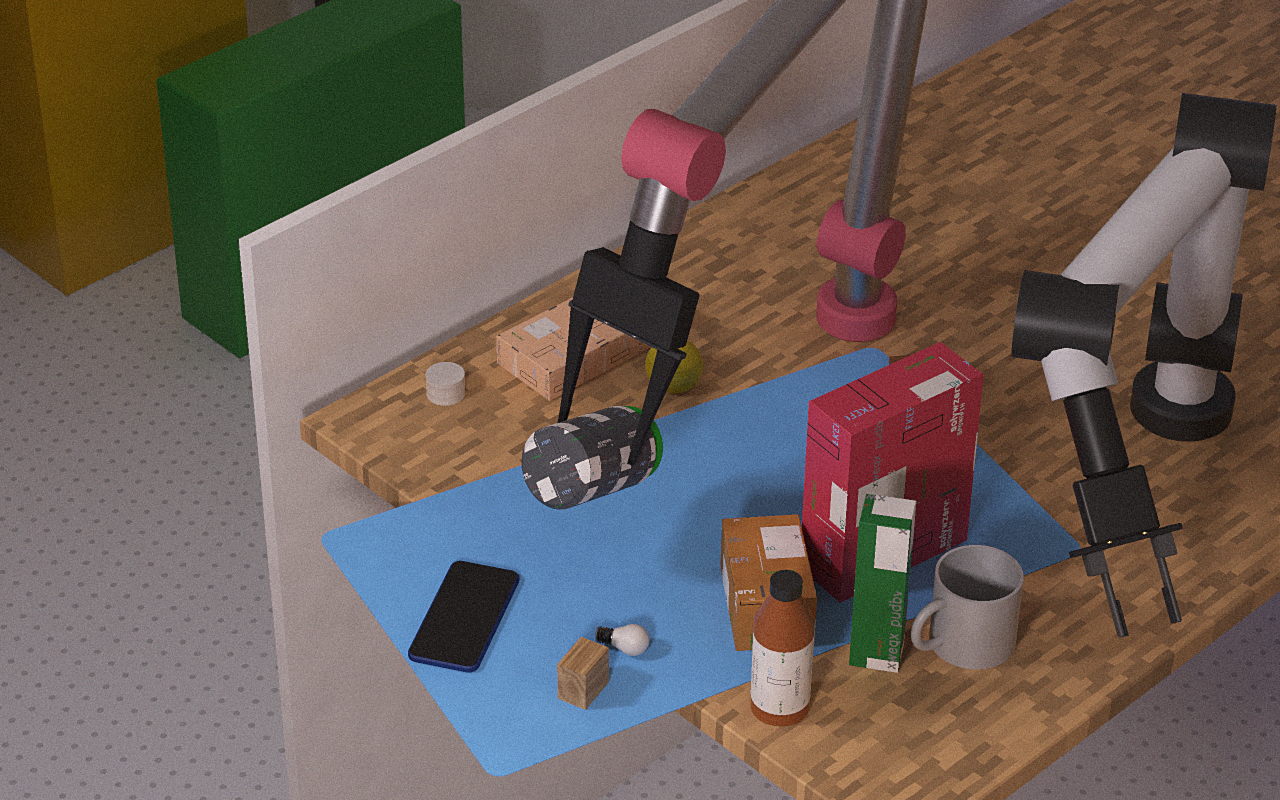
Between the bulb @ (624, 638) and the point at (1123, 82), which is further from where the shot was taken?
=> the point at (1123, 82)
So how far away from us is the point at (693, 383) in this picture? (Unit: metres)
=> 3.18 m
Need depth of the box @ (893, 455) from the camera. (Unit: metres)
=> 2.86 m
